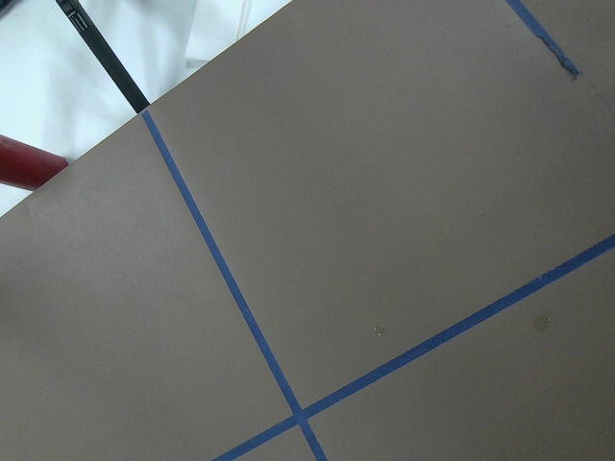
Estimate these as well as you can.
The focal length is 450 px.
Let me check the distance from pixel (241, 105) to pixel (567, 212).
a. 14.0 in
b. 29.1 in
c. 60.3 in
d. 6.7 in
a. 14.0 in
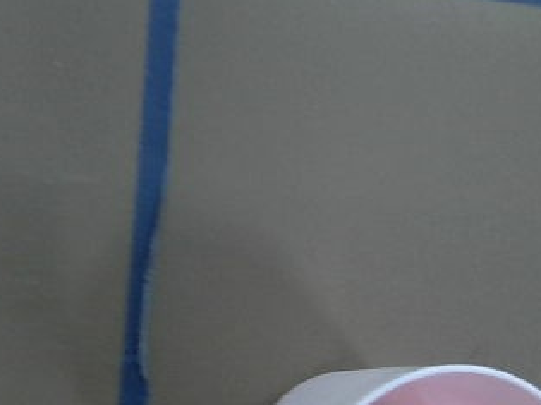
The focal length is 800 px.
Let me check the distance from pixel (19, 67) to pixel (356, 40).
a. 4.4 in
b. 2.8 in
a. 4.4 in
